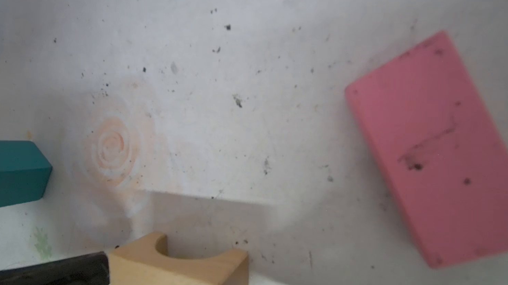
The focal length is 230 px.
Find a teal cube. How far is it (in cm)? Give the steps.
Pixel: (9, 167)
Opposite edges: (10, 141), (10, 205)
Span in the image = 205 − 141 = 64 px
Actual span ≈ 4.1 cm
Distance = focal length × actual span ÷ span in the image = 230 × 4.1 ÷ 64 = 14.7 cm
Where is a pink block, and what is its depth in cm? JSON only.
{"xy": [465, 201], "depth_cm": 6.7}
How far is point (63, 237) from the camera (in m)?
0.170
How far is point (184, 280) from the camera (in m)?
0.090
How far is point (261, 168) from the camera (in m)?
0.105
